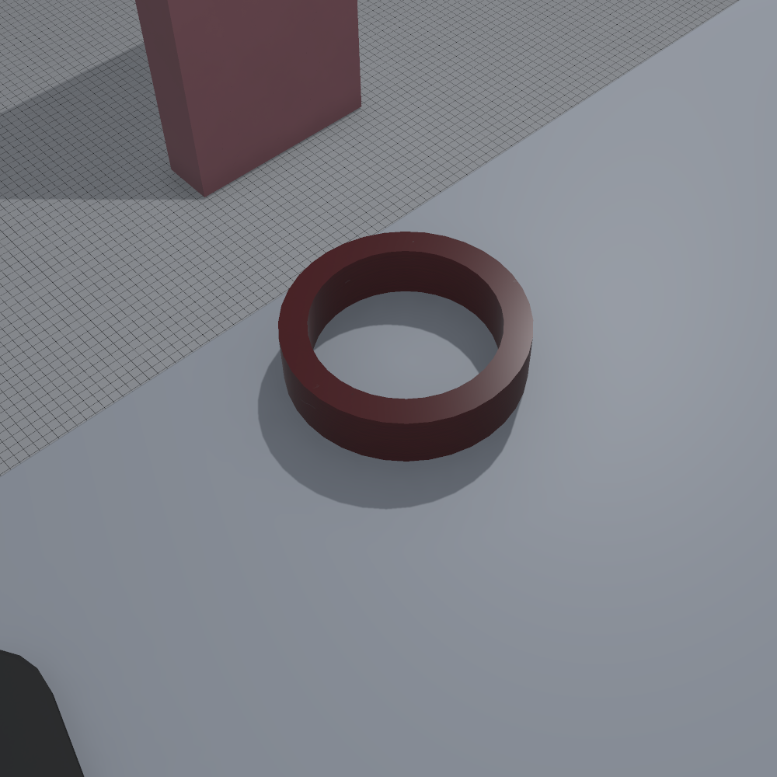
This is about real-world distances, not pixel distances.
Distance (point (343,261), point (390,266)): 0.02 m
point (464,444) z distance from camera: 0.43 m
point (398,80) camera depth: 1.57 m
